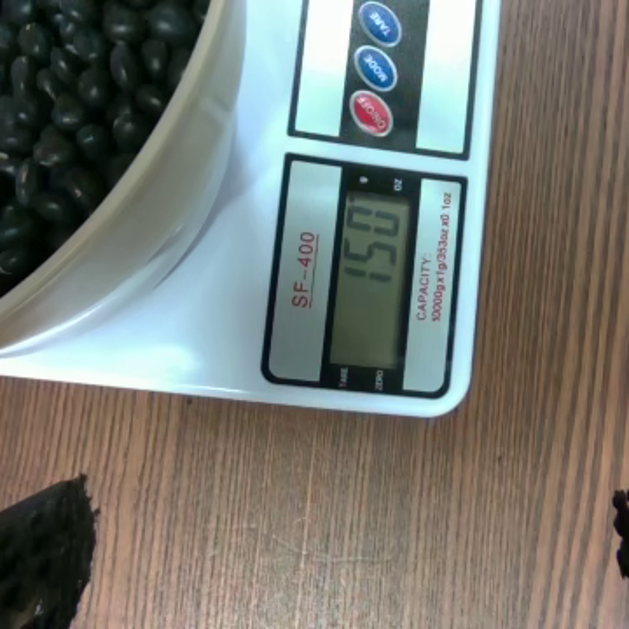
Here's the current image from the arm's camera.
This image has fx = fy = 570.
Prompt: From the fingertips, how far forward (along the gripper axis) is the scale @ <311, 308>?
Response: 8.0 cm

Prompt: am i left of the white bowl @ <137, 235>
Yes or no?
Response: no

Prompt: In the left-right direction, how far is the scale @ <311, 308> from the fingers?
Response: 1.7 cm to the left

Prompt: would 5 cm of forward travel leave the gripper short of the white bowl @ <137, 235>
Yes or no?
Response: no

